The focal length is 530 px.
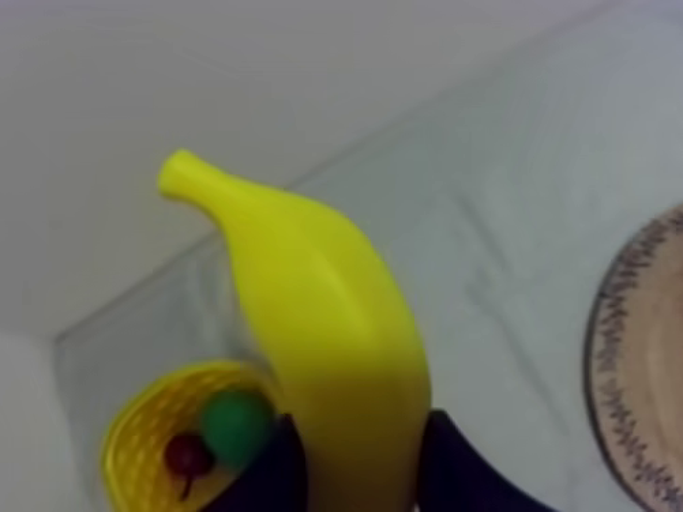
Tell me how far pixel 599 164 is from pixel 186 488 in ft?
1.620

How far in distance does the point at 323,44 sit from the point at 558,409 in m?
0.383

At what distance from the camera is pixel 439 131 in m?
0.531

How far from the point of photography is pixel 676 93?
0.452 meters

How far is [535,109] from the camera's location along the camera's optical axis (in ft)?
1.646

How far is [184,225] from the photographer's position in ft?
1.835

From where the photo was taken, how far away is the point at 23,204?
0.436 m

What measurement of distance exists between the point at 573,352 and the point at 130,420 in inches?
15.49

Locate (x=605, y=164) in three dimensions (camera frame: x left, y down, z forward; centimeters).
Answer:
(-25.8, -9.0, 46.3)

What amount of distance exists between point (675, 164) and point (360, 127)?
330mm

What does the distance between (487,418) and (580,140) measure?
28.4 centimetres

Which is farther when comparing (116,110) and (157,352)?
(157,352)

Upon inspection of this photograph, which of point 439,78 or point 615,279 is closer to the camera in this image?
point 615,279

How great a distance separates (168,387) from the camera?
42.5cm

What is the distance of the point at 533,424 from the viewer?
0.427 m

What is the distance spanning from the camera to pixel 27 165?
15.95 inches

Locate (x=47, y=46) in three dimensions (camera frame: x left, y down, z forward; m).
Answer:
(0.222, -0.158, 0.330)

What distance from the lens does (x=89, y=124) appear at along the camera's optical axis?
1.328 feet

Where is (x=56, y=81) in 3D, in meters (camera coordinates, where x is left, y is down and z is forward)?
(0.226, -0.139, 0.357)

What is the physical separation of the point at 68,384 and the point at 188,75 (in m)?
0.410

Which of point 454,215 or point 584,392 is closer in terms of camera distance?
point 584,392
